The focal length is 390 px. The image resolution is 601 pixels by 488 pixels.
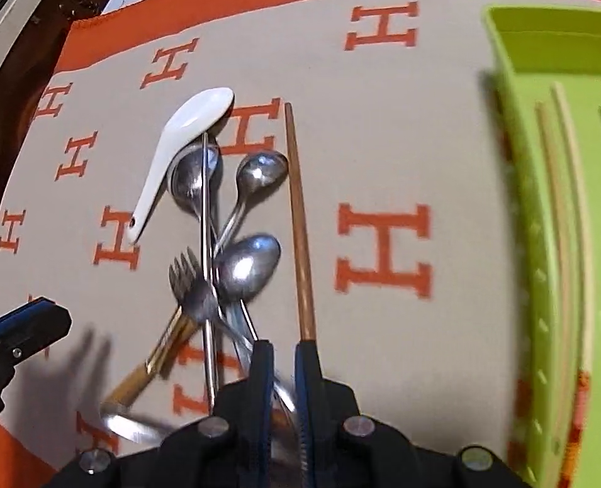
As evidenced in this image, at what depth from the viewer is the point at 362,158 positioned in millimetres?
199

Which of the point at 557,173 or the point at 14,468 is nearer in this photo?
the point at 557,173

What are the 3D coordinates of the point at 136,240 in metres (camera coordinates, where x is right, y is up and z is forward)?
(-0.107, 0.003, 0.238)

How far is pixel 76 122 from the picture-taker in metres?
0.31

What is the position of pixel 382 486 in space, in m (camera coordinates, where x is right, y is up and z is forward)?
(0.016, -0.046, 0.061)

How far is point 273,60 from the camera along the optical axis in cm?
24.2

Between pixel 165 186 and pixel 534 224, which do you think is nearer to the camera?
pixel 534 224

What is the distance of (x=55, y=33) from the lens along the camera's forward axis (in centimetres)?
43.7

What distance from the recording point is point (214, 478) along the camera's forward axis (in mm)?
67

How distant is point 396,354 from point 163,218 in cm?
16.2

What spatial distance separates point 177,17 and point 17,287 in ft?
0.96

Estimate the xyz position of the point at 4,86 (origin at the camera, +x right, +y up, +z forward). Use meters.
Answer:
(-0.397, 0.217, 0.373)

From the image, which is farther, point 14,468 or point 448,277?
point 14,468

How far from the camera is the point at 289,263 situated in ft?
0.64

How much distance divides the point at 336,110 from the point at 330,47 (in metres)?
0.05

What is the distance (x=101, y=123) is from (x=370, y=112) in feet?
0.77

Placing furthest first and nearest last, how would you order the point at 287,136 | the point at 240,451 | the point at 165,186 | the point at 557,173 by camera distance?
the point at 165,186, the point at 287,136, the point at 557,173, the point at 240,451

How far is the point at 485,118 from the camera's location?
0.594ft

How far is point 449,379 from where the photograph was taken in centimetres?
15.4

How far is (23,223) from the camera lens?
300 mm

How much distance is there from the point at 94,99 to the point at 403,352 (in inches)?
13.42

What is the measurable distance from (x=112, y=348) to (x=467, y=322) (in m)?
0.21

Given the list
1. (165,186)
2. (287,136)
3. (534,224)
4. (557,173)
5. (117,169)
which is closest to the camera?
(534,224)
